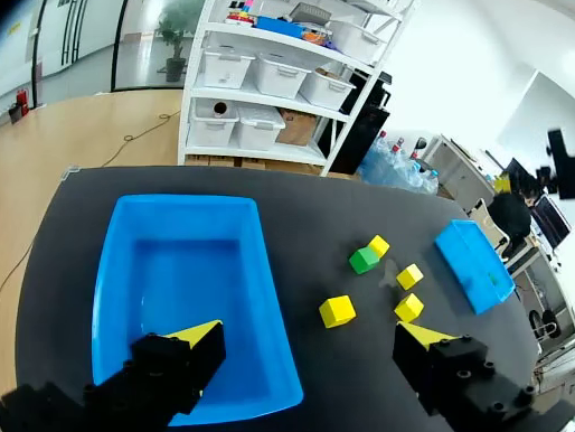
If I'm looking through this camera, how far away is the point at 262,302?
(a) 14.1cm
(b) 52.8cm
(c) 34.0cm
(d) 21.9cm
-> d
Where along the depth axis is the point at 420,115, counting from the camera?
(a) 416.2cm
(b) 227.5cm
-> b
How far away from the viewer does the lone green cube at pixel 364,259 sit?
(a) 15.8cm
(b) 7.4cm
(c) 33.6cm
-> c
